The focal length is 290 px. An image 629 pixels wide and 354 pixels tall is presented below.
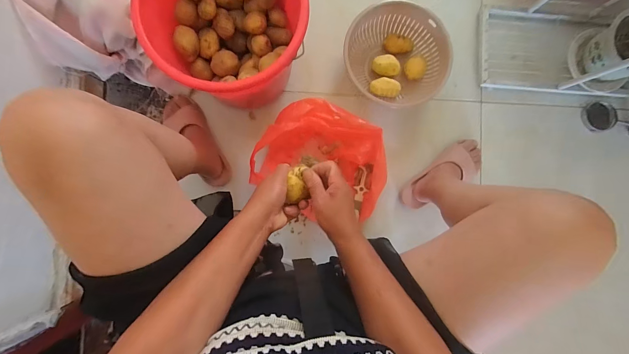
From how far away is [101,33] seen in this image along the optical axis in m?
0.566

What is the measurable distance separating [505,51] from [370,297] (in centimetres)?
78.7

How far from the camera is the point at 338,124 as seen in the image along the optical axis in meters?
0.670

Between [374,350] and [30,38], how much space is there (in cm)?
75.6

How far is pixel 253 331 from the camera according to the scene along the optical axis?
0.305 m

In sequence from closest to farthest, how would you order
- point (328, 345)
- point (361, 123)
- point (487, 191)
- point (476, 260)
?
1. point (328, 345)
2. point (476, 260)
3. point (487, 191)
4. point (361, 123)

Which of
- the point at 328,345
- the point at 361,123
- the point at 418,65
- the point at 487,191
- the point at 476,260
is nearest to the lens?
the point at 328,345

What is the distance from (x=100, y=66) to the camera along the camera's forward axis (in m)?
0.639

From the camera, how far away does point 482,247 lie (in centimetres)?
32.7

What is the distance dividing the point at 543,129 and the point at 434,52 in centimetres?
39.5

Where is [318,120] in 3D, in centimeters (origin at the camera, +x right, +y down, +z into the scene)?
(0.9, -13.1, 66.1)

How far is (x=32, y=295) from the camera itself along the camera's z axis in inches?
21.78

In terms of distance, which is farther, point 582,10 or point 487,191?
point 582,10

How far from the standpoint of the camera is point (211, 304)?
1.110 ft

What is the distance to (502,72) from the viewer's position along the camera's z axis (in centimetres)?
77.8

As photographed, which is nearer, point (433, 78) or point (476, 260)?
point (476, 260)

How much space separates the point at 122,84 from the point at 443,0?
898mm

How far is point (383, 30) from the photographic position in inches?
29.24

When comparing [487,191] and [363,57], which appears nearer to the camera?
[487,191]

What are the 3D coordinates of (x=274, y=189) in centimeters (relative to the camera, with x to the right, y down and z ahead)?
(-5.9, 1.8, 42.5)

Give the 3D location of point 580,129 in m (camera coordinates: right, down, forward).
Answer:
(0.754, -0.135, 0.816)

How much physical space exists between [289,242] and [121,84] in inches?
22.72

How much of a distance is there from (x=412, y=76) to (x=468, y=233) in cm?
52.5
